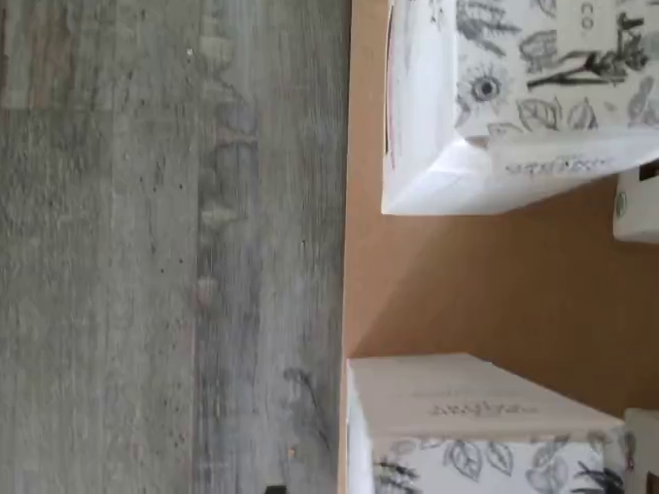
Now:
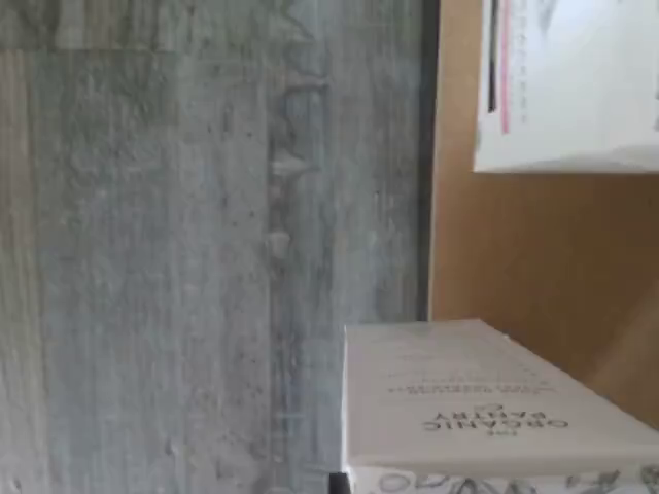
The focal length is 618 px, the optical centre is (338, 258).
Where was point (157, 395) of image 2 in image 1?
[77, 444]
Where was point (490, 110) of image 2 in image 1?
[386, 152]
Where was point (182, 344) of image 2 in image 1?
[105, 390]
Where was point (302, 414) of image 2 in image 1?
[225, 463]
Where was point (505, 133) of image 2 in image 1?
[393, 168]
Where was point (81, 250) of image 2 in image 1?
[10, 295]
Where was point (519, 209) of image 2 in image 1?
[424, 248]
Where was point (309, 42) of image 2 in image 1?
[238, 103]
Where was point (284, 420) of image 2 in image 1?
[206, 470]
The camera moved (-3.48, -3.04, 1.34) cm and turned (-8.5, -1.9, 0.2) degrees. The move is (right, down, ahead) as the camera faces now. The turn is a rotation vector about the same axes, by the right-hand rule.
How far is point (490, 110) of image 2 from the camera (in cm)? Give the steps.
In image 1: (386, 152)
Lens distortion: small
With the camera's turn undone = (386, 152) rotated by (8.5, 1.9, -0.2) degrees = (408, 54)
Disparity in x = 408 − 490 = -82 px
Pixels from centre = 408 − 338 = 70 px
Depth = (focal length × move right − pixels from centre × move ahead) ÷ disparity = (618 × (-3.48) − 70 × 1.34) ÷ (-82) = (-2150.64 − 93.8) ÷ (-82) = -2244.44 ÷ (-82) = 27.4 cm
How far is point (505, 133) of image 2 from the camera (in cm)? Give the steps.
In image 1: (393, 168)
Lens distortion: small
With the camera's turn undone = (393, 168) rotated by (8.5, 1.9, -0.2) degrees = (415, 71)
Disparity in x = 415 − 505 = -90 px
Pixels from centre = 415 − 338 = 77 px
Depth = (focal length × move right − pixels from centre × move ahead) ÷ disparity = (618 × (-3.48) − 77 × 1.34) ÷ (-90) = (-2150.64 − 103.18) ÷ (-90) = -2253.82 ÷ (-90) = 25.0 cm
